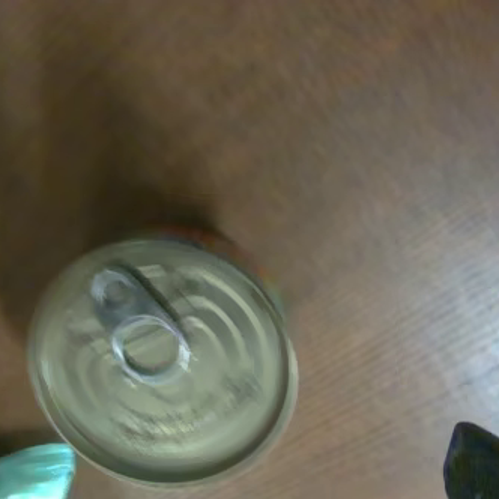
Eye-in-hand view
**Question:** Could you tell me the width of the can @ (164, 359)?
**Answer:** Around 2.9 inches.

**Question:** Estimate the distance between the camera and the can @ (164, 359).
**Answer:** Around 5.4 inches.

